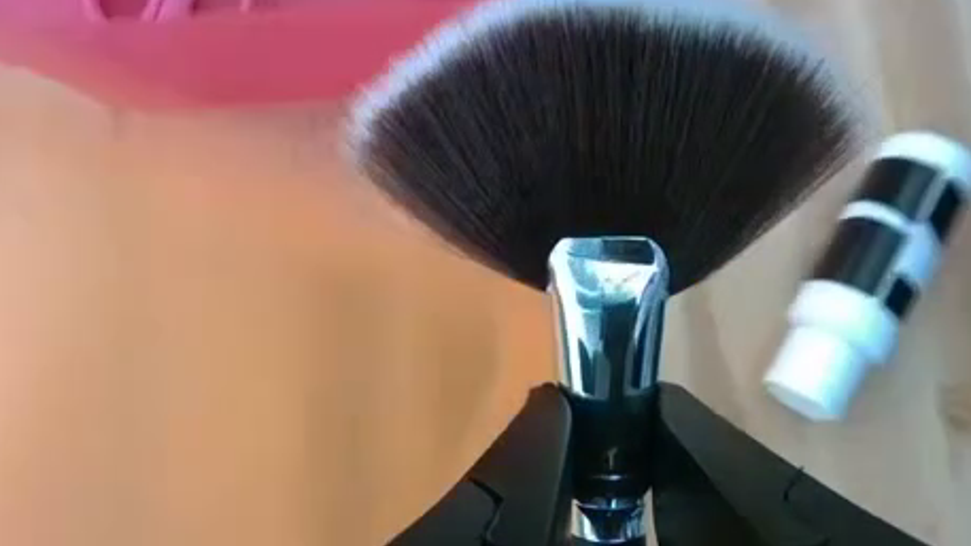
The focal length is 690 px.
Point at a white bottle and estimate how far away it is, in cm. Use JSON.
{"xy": [872, 270], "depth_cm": 21.4}
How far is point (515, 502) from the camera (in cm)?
6.8
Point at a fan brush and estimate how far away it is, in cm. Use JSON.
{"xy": [604, 158], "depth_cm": 9.4}
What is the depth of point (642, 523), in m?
0.10
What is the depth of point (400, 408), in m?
0.23
